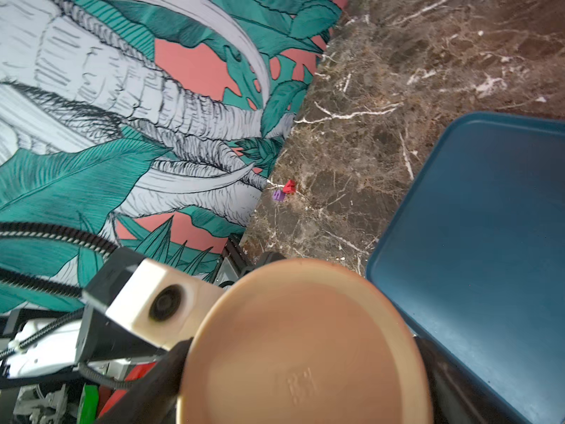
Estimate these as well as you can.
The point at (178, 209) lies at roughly 62.0 centimeters from the camera.
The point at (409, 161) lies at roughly 35.8 centimeters from the camera.
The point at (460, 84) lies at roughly 32.8 centimeters from the camera.
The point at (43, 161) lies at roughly 46.6 centimeters from the camera.
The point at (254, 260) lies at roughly 60.5 centimeters from the camera.
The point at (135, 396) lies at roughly 7.0 centimeters from the camera.
